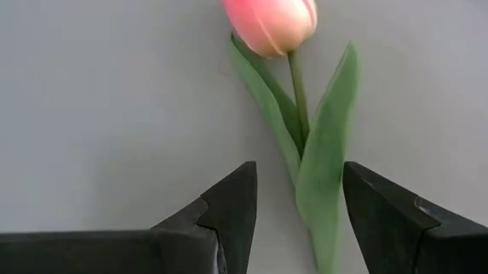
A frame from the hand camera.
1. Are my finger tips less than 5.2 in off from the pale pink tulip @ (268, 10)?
Yes
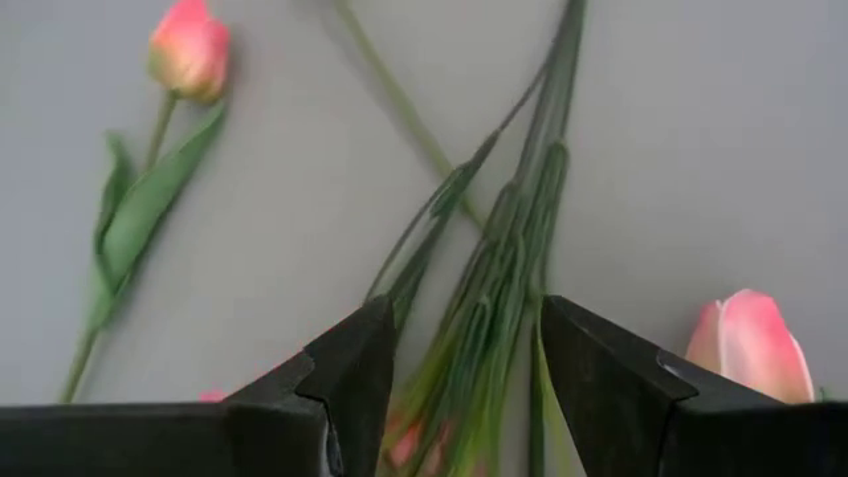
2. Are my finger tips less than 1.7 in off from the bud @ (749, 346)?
No
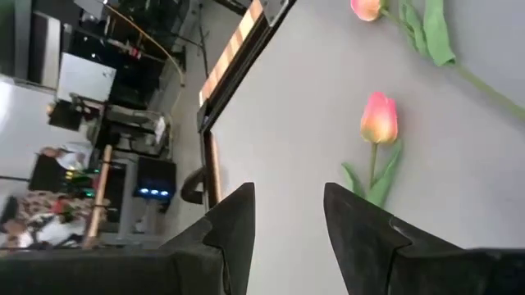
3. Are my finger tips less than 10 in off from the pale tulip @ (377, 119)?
Yes
